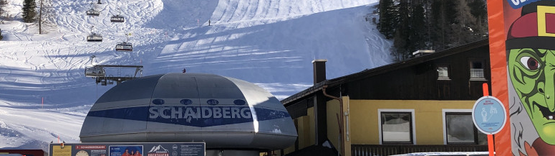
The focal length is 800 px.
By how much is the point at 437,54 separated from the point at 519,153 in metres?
11.2

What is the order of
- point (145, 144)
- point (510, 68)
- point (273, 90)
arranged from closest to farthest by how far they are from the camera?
point (510, 68)
point (145, 144)
point (273, 90)

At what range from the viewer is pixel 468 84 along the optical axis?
24793 millimetres

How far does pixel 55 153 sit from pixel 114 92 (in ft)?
13.3

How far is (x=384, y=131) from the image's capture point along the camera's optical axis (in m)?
24.4

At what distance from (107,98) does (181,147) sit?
3.88m

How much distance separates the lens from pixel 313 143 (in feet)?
87.4

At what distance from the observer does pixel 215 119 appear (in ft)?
71.2

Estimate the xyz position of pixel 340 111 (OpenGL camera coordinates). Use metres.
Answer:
(1.87, -0.98, -23.56)

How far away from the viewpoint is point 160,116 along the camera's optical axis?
2143cm

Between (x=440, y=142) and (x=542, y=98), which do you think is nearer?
(x=542, y=98)

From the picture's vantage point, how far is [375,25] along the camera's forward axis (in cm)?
7883

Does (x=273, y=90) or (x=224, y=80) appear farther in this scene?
(x=273, y=90)

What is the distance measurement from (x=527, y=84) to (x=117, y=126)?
11.9 metres

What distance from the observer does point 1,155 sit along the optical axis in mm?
26333

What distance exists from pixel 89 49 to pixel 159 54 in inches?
278

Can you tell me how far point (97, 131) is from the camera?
22050 millimetres

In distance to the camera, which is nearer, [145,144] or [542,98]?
[542,98]

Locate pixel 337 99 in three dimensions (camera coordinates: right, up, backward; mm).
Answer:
(1785, -637, -23583)

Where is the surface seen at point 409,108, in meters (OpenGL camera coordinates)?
(4.06, -0.95, -24.50)

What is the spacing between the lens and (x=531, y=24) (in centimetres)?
1366

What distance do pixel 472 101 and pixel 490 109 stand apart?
43.2ft

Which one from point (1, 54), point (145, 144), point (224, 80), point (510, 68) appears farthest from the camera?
point (1, 54)
